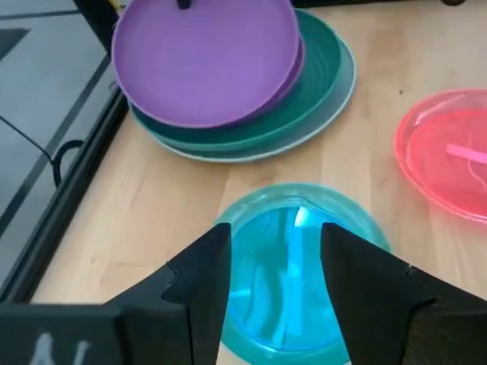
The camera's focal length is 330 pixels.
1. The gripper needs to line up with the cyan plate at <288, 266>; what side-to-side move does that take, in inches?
right 0.9
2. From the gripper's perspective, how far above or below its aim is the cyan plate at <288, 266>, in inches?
down 4.0
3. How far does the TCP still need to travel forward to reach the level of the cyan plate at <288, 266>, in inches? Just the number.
5.6
